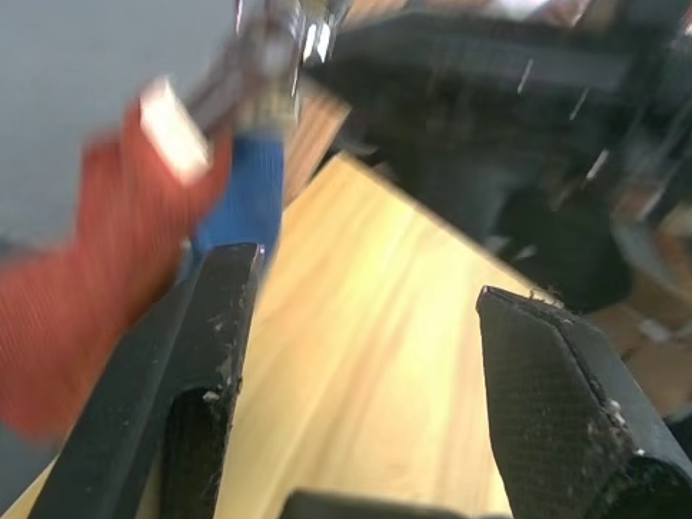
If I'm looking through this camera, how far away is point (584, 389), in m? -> 0.069 meters
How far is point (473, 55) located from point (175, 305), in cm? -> 8.8 centimeters
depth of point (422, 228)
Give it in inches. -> 25.0 inches
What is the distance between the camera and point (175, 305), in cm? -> 7.3 centimeters
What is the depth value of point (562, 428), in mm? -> 72 millimeters
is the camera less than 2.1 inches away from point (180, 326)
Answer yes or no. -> no
